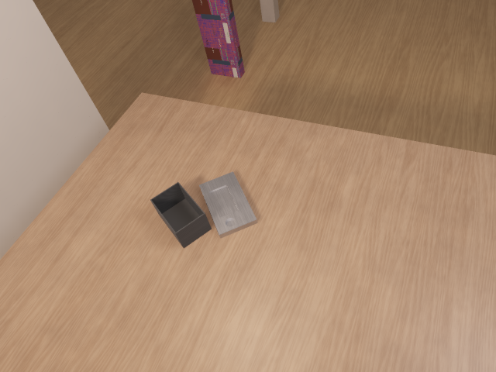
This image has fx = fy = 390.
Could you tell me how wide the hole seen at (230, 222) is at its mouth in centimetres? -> 1.8 centimeters
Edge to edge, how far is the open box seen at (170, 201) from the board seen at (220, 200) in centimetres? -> 0.8 centimeters
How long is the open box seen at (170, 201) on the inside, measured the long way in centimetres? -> 8.8 centimeters
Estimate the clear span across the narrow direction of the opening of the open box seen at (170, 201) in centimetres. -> 5.5 centimeters
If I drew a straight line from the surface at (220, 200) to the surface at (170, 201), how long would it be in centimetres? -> 9.1 centimeters
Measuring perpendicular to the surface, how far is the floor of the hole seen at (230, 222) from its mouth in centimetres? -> 0.9 centimeters
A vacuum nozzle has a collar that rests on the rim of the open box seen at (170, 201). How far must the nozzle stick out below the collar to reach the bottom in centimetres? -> 4.8 centimeters
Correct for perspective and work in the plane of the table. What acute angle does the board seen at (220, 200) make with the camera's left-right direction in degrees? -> 69°
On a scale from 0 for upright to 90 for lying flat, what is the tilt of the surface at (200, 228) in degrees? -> 0°
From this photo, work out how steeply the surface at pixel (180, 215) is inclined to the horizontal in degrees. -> 0°
